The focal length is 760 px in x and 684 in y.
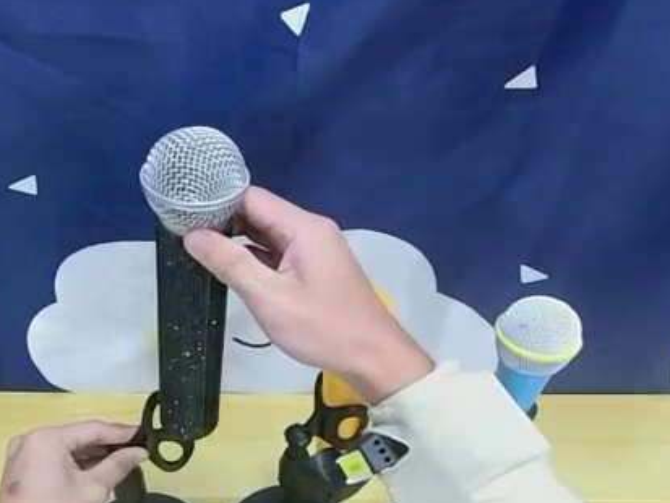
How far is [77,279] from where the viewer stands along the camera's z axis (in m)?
0.68

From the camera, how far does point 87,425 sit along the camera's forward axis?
0.48m

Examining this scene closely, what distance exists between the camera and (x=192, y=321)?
1.341ft

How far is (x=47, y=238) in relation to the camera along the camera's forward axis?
642 millimetres

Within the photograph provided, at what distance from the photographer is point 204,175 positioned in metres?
0.35

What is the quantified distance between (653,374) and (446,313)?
235 mm

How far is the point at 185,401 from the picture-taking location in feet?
1.50

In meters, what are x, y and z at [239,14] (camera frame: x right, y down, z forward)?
(-0.065, -0.176, 0.515)

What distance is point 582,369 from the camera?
0.80 m

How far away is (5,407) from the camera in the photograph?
73.2 centimetres

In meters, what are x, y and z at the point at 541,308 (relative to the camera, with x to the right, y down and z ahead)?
(0.127, 0.040, 0.496)

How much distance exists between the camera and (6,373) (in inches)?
28.53

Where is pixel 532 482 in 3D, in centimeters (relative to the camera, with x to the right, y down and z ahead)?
(8.5, 11.3, 34.2)

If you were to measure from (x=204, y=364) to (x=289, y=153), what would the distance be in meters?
0.22
